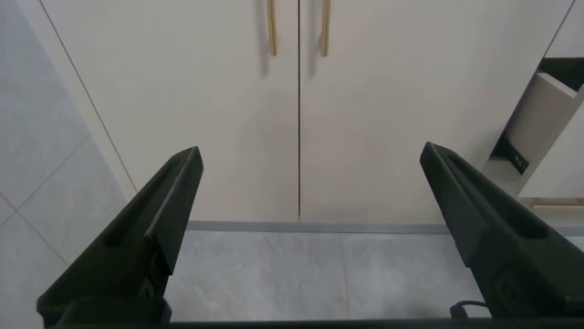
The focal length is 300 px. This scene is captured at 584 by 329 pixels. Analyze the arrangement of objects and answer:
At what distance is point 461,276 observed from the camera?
759mm

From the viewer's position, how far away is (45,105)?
0.495 meters

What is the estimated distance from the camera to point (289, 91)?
20.74 inches

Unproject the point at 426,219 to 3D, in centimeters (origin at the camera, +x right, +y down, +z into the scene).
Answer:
(33.8, 12.4, 74.2)

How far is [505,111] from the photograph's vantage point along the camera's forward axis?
53.3cm

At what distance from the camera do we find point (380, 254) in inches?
31.92

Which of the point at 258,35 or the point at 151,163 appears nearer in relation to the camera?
the point at 258,35

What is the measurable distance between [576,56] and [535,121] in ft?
0.363

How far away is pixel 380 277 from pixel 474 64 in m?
0.540

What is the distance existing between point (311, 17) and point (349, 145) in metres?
0.256

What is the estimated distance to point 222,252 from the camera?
2.704ft

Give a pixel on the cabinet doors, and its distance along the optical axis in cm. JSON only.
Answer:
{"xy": [297, 92], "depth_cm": 52.8}

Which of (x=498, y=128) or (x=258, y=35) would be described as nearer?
(x=258, y=35)

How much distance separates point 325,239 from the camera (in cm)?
84.7

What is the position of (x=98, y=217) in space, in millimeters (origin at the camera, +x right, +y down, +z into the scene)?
(-418, 99, 625)

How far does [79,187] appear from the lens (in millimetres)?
576

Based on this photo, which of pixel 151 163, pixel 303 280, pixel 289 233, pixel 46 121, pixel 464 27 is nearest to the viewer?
pixel 464 27

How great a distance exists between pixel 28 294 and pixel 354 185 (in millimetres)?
638
